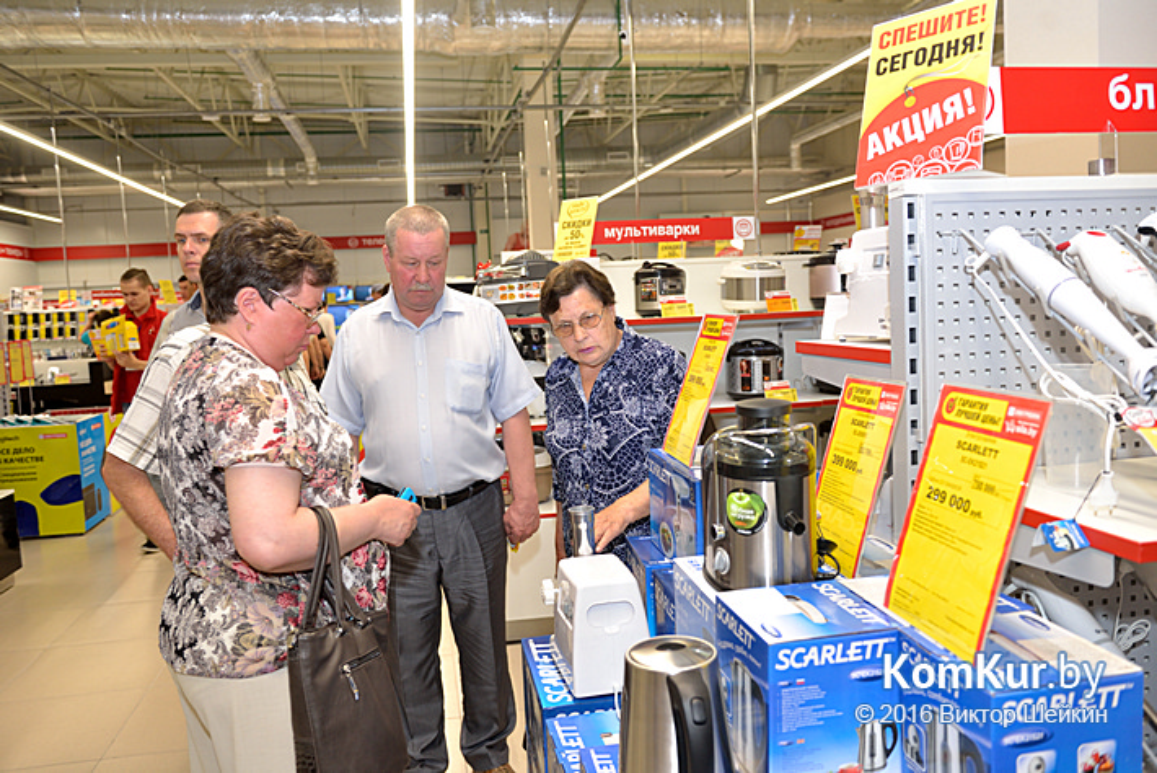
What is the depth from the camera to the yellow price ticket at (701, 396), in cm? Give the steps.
Edges: (722, 314), (675, 458)
True span across the line of sight ≈ 35.4 cm
Apparent span = √((722 - 675)² + (458 - 314)²) = 151 px
Focal length ≈ 810 px
Distance = focal length · true span / apparent span = 810 · 35.4 / 151 = 189.9 cm
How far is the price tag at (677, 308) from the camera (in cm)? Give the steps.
Edges: (660, 308), (694, 308)
True span across the line of sight ≈ 19.6 cm
Apparent span = 694 - 660 = 34 px
Distance = focal length · true span / apparent span = 810 · 19.6 / 34 = 466.9 cm
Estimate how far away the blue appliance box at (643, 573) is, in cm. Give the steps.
Edges: (638, 536), (653, 635)
True span across the line of sight ≈ 21.5 cm
Apparent span = √((653 - 638)² + (635 - 536)²) = 100 px
Distance = focal length · true span / apparent span = 810 · 21.5 / 100 = 174.2 cm
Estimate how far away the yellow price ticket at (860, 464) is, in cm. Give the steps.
Edges: (892, 382), (840, 574)
True span across the line of sight ≈ 35.1 cm
Apparent span = √((892 - 840)² + (574 - 382)²) = 199 px
Distance = focal length · true span / apparent span = 810 · 35.1 / 199 = 142.9 cm
